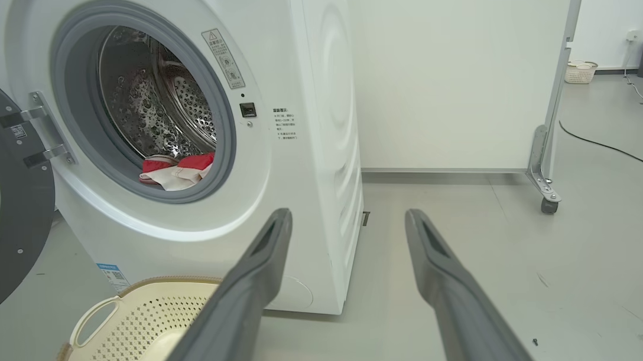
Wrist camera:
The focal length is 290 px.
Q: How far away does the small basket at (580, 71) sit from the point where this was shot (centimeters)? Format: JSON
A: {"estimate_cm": 227.2}
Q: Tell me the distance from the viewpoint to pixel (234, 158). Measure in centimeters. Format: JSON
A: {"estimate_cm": 49.1}
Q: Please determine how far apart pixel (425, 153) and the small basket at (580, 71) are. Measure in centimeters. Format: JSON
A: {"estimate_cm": 225.4}
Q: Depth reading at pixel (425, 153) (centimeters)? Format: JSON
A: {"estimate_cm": 103.1}
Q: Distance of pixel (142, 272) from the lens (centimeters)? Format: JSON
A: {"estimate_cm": 66.2}
